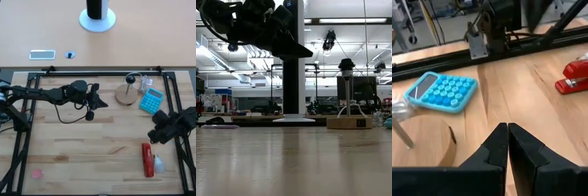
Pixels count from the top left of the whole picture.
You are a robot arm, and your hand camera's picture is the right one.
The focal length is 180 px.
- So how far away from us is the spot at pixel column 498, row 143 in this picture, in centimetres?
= 7.5
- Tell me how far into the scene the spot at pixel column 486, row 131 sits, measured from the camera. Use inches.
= 13.3
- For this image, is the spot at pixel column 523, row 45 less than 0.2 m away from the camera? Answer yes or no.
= no
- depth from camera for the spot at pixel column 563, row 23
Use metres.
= 0.477
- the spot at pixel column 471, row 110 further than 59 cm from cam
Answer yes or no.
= no
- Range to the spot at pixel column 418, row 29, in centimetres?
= 301.4
